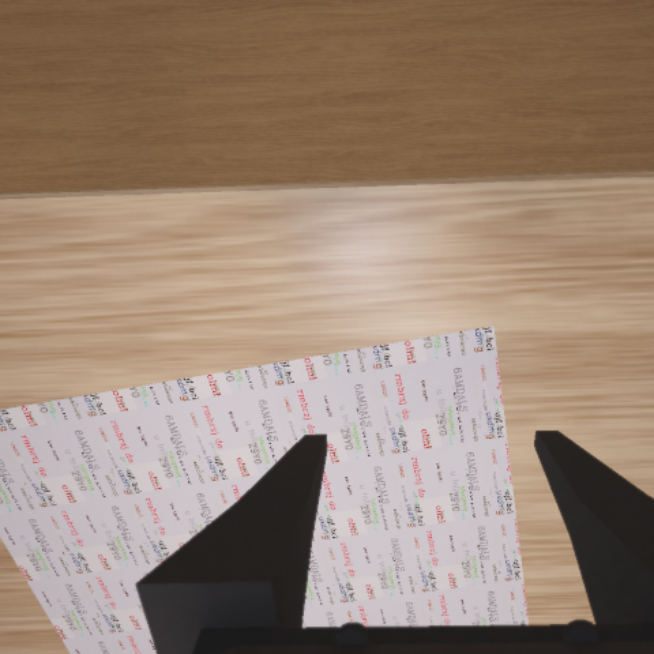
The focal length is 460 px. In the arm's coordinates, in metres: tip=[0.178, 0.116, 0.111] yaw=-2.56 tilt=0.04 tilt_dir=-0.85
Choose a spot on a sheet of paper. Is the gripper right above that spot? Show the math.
Sheet of paper: pixel (215, 436)
Where the gripper would land: (415, 327)
Gap right in the picture ≈ -0.106 m
Gap up in the picture ≈ -0.059 m
Picture right, in the arm's axes = (cos(yaw), sin(yaw)) = (cos(-2.56), sin(-2.56)) = (-0.836, -0.549)
Picture up, in the arm's axes = (-sin(yaw), cos(yaw)) = (0.549, -0.836)
Move = gap right × picture right + gap up × picture up = -0.106 × (-0.836, -0.549) + (-0.059) × (0.549, -0.836) = (0.056, 0.108) m
New position = tip + move = (0.178, 0.116) + (0.056, 0.108) = (0.234, 0.224) m
Length of the move = √(0.056² + 0.108²) = 0.122 m
Lined up (within 0.02 m)? 0.122 ≥ 0.02, so no
